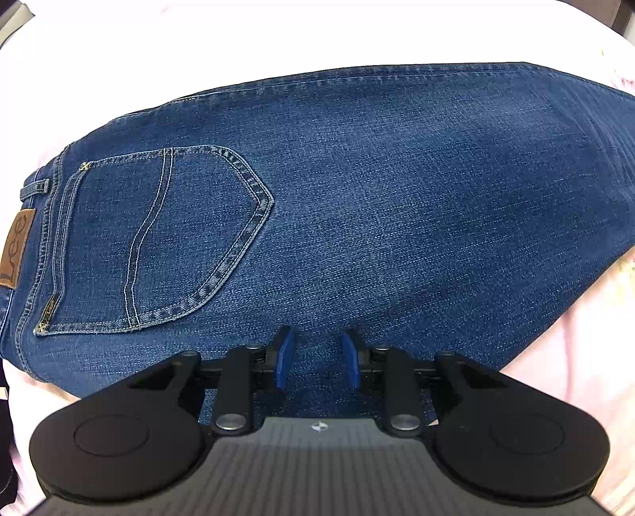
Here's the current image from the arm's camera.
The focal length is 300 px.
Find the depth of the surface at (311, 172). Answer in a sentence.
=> I'd say 166 millimetres.
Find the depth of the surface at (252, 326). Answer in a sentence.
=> I'd say 140 millimetres.
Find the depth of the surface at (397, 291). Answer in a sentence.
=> I'd say 139 millimetres.
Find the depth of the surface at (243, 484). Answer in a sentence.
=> I'd say 41 millimetres.
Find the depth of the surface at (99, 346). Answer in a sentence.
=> I'd say 143 millimetres.
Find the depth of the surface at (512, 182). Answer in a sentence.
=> I'd say 151 millimetres.
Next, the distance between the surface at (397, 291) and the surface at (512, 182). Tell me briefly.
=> approx 105 millimetres
